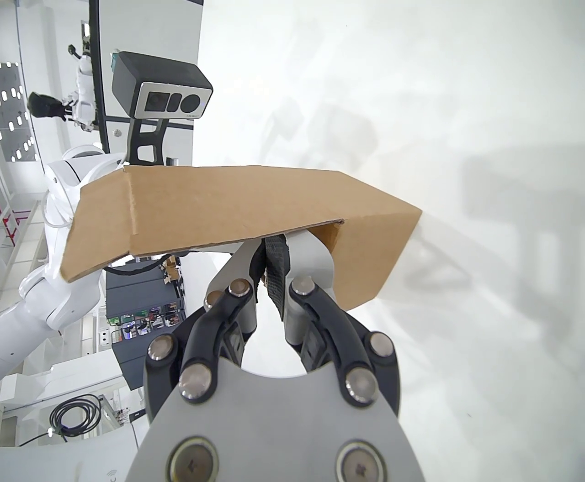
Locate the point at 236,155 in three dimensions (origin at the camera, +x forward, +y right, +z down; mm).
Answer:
(361, -75, -131)

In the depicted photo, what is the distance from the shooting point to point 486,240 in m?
0.11

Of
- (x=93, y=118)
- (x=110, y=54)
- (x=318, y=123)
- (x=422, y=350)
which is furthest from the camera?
(x=93, y=118)

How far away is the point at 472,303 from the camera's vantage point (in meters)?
0.12

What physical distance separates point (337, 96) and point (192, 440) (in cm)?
22.8

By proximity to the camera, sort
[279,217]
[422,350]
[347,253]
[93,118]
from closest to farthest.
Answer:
[279,217]
[347,253]
[422,350]
[93,118]

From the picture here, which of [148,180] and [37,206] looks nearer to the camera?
[148,180]

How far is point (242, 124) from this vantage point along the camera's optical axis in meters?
0.33

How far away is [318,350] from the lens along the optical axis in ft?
0.24

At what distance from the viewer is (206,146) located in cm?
46.8

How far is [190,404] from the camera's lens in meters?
0.05

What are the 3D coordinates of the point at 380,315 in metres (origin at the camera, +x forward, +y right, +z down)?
(0.178, 0.082, 0.067)

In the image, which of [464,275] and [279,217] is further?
[464,275]

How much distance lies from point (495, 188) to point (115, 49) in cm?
85.0

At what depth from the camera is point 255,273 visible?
10.4cm

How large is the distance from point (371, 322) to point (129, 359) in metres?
5.22

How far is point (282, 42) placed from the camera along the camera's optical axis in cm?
23.3

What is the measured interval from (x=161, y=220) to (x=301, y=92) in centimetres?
21.2

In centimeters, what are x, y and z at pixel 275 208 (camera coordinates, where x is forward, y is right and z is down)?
(10.0, -0.3, -1.2)

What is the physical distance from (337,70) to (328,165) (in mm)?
81

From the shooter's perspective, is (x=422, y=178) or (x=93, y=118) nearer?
(x=422, y=178)

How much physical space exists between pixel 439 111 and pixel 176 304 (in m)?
4.90

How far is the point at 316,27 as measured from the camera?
0.19 meters
